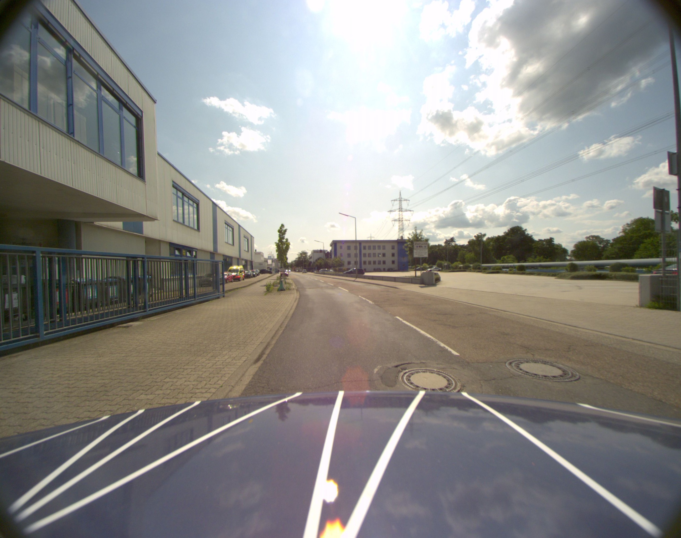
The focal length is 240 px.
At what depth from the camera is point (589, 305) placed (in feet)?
25.8

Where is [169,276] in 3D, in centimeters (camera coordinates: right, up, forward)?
(-643, -17, 891)

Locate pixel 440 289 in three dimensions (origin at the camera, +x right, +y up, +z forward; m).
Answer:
(5.98, -1.08, 14.55)

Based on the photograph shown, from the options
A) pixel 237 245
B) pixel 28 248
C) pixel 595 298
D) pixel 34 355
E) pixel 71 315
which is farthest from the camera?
pixel 237 245

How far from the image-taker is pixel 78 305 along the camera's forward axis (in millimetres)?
5979

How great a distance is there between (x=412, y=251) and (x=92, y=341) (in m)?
20.2

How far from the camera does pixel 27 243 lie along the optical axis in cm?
1122

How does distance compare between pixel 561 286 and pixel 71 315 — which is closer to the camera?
pixel 71 315

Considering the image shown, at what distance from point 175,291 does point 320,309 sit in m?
5.64

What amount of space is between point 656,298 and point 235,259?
46.3 m

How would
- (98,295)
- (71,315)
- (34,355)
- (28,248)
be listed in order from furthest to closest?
1. (28,248)
2. (98,295)
3. (71,315)
4. (34,355)

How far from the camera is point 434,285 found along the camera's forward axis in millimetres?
16683

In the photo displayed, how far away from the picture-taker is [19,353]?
4.55 m

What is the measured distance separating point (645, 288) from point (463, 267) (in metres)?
59.9

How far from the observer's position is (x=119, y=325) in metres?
6.68

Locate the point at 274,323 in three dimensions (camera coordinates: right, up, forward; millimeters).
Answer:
(-2159, -1664, 7686)

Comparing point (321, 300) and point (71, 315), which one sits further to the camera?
point (321, 300)

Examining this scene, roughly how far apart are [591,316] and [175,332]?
11507mm

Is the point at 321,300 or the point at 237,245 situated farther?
the point at 237,245

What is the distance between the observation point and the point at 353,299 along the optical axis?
39.7ft

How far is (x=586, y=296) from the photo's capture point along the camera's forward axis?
10.0 m

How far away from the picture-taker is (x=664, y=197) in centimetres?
659

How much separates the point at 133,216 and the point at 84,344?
8.34m
